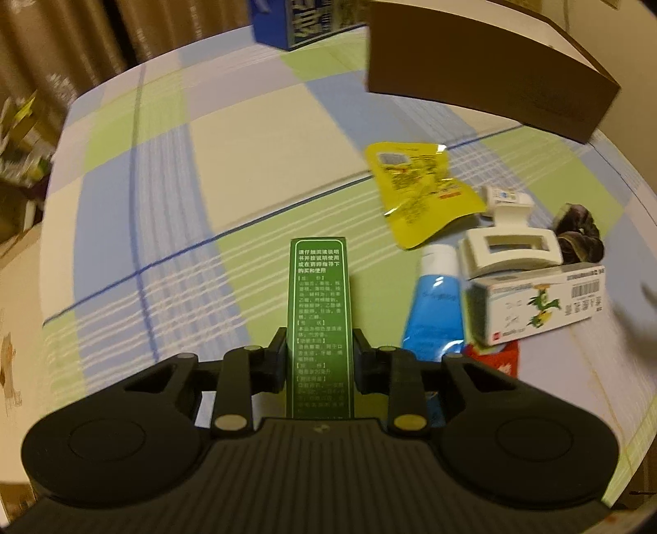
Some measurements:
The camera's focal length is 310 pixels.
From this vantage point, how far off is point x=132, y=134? Roughly 30.2 cm.
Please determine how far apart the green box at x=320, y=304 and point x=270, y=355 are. Roughly 3.7 cm.
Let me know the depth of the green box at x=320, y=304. Roughly 14.0 cm.
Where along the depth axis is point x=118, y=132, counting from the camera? Roughly 30.7 cm.
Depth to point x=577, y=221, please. Roughly 19.5 cm.
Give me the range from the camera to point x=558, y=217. Roughly 21.1 cm.
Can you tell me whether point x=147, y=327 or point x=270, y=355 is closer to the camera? Point x=270, y=355.
